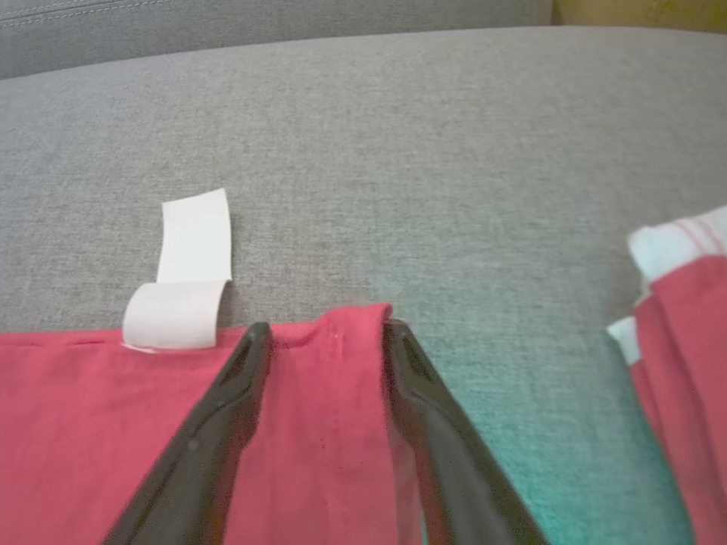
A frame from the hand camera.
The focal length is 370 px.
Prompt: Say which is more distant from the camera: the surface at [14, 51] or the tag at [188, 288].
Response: the surface at [14, 51]

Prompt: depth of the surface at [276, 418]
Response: 95 mm

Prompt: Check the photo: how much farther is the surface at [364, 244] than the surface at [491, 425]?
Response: 25 mm

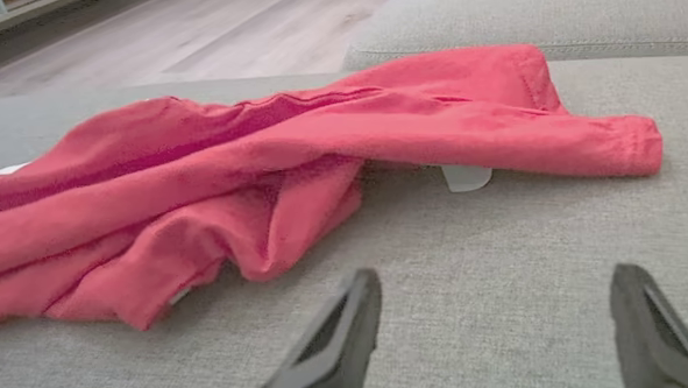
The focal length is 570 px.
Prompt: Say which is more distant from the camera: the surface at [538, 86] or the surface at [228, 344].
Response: the surface at [538, 86]

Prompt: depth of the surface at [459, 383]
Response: 176 mm

